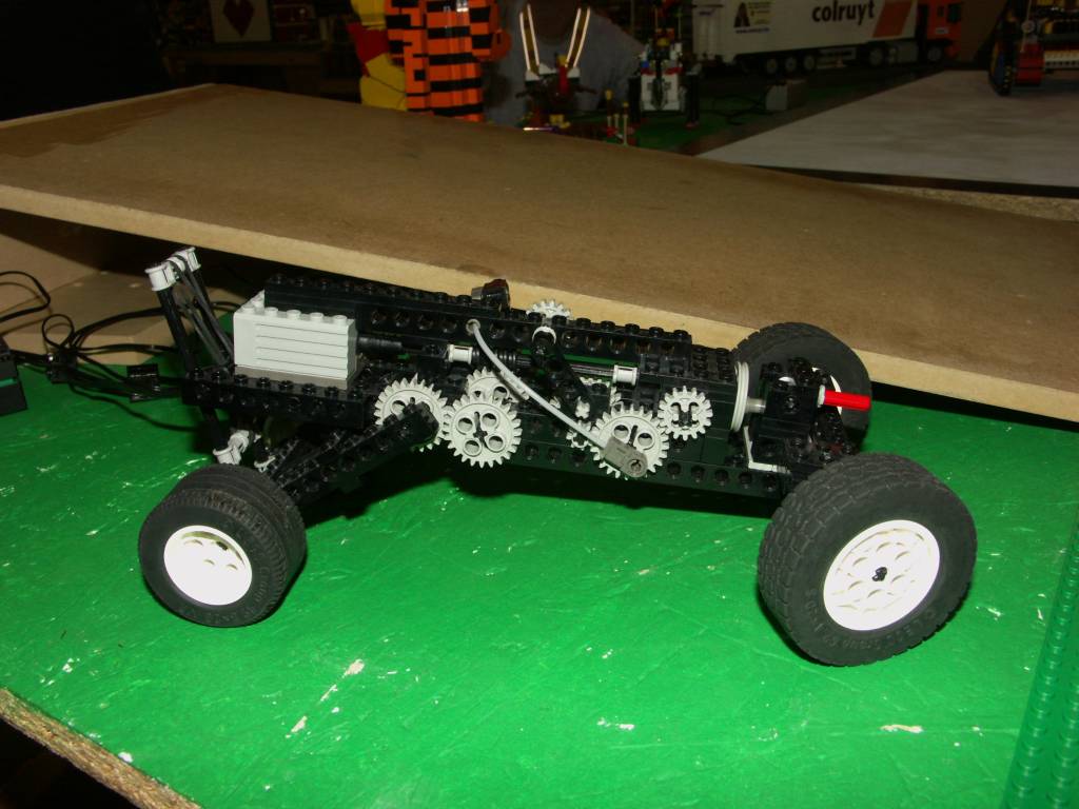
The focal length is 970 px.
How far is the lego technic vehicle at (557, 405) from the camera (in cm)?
34.1
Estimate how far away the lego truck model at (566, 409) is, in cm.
34.1
